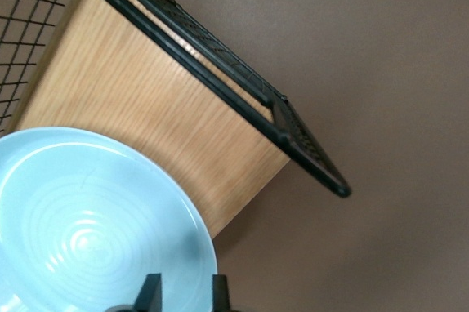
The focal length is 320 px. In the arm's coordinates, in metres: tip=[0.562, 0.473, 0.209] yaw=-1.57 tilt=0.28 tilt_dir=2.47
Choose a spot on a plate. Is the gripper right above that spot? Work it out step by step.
Plate: pixel (77, 237)
Going straight down, the gripper lands at: (201, 259)
Error right in the image ≈ -0.088 m
Error up in the image ≈ 0.003 m
Image right, in the arm's axes = (cos(yaw), sin(yaw)) = (cos(-1.57), sin(-1.57)) = (0.001, -1.000)
Image up, in the arm's axes = (-sin(yaw), cos(yaw)) = (1.000, 0.001)
Move = error right × image right + error up × image up = -0.088 × (0.001, -1.000) + 0.003 × (1.000, 0.001) = (0.003, 0.088) m
Goal = tip + move = (0.562, 0.473) + (0.003, 0.088) = (0.565, 0.561) m
Distance to move = √(0.003² + 0.088²) = 0.088 m
Lined up (within 0.02 m)? 0.088 ≥ 0.02, so no
